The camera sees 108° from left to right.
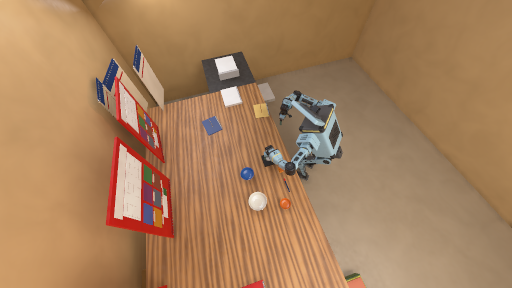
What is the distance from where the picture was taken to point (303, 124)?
1.864 meters

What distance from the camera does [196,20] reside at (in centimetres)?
269.8

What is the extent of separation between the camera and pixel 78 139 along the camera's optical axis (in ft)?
5.156

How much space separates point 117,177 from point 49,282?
665 mm

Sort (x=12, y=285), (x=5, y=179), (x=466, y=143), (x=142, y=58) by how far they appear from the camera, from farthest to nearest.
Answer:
1. (x=466, y=143)
2. (x=142, y=58)
3. (x=5, y=179)
4. (x=12, y=285)

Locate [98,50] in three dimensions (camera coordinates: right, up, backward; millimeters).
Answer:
(-1869, 1109, -2236)

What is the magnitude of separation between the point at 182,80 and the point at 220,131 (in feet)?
5.587

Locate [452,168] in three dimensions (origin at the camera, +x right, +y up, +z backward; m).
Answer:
(2.890, -0.360, -2.771)

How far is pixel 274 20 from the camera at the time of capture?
9.925ft

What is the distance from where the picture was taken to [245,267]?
1616 millimetres

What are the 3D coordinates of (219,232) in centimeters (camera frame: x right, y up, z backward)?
(-34.2, -82.9, -176.6)

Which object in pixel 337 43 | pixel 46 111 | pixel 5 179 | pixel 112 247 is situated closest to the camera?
pixel 5 179

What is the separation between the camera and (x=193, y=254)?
5.518 ft

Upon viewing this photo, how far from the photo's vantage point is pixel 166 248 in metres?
1.715

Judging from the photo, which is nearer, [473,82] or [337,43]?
[473,82]

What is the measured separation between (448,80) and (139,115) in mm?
3901

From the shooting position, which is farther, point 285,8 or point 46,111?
point 285,8

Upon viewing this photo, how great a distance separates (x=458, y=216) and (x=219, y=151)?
3173 millimetres

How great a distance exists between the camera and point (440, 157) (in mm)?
2867

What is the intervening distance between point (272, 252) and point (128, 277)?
131.1cm

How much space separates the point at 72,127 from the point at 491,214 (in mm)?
4751

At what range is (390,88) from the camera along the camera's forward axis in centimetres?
344.5

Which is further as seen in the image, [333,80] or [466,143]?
[333,80]
